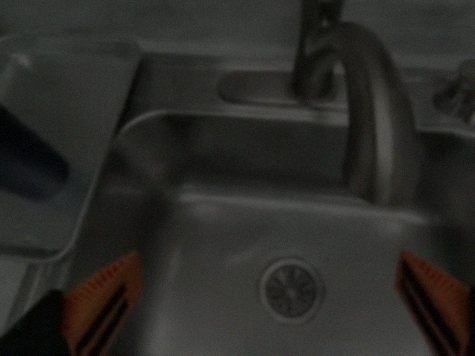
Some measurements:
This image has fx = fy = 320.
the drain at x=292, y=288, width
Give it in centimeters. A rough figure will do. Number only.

11

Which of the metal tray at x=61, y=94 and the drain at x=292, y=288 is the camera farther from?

drain

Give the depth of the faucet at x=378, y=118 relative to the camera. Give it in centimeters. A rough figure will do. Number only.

21

